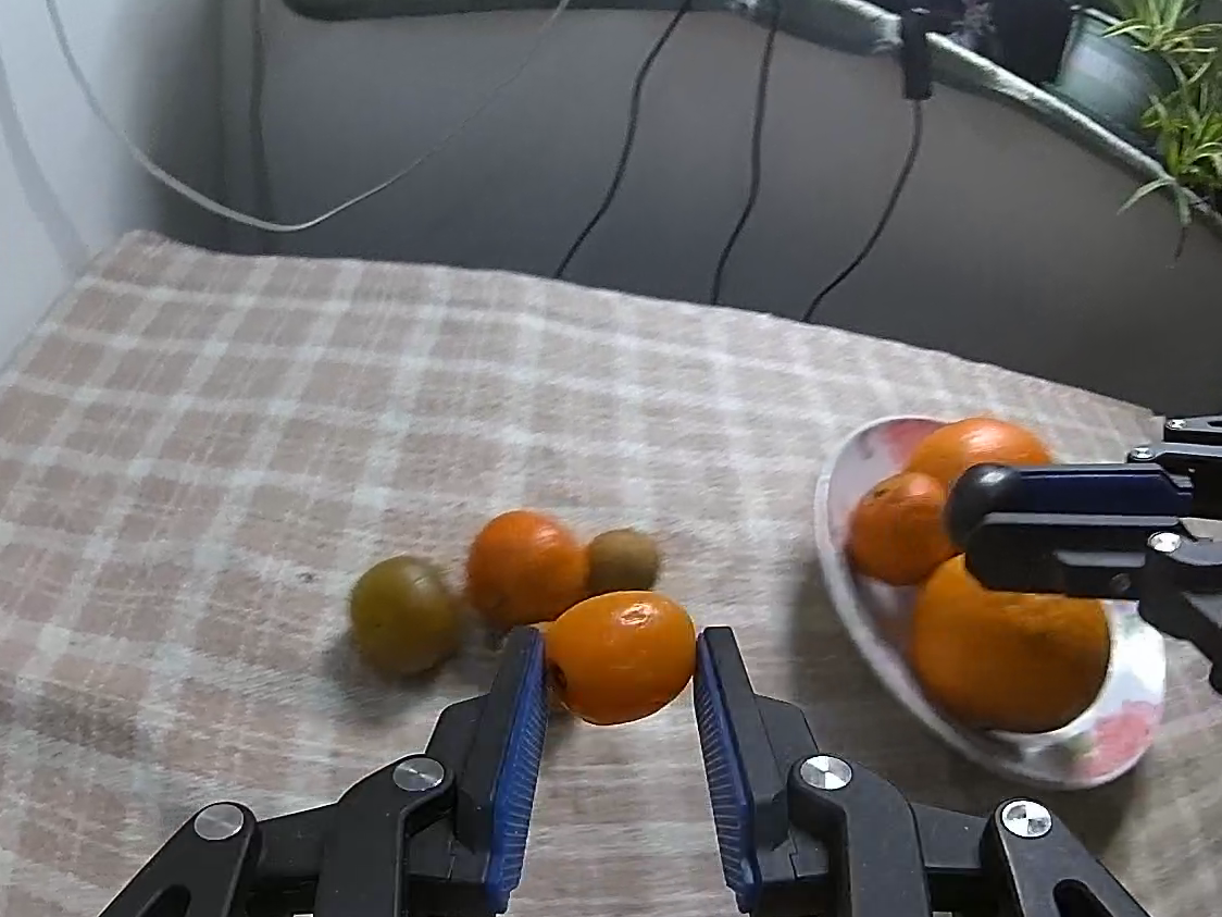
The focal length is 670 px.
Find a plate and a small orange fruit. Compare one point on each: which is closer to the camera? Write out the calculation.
Plate: pixel (1109, 741), depth ~ 18.4 cm
Small orange fruit: pixel (620, 653), depth ~ 11.0 cm
Comparison: 11.0 < 18.4
Closer to the camera: small orange fruit
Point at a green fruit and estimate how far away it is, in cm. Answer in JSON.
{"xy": [402, 604], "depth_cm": 17.6}
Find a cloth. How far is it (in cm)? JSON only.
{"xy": [100, 643], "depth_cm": 15.6}
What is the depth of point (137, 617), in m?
0.167
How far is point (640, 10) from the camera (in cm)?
36.1
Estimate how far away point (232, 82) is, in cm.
36.7
